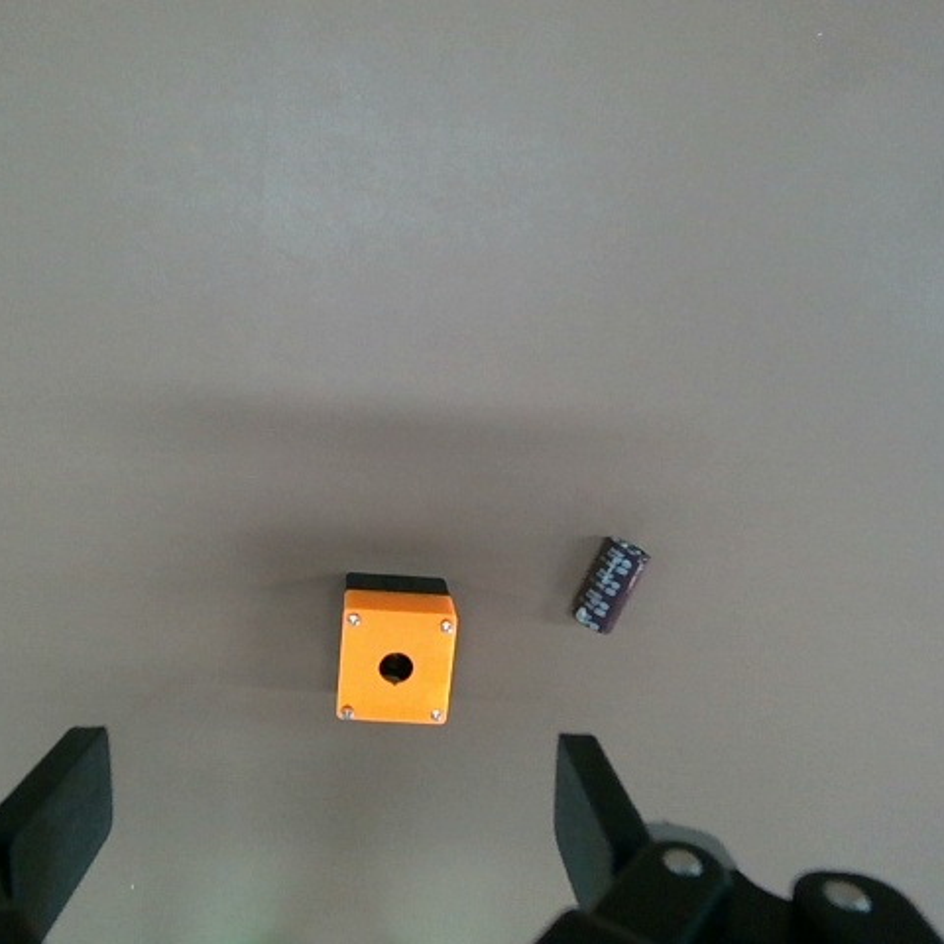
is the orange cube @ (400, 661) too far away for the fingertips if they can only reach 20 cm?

yes

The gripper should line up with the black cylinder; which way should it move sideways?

right

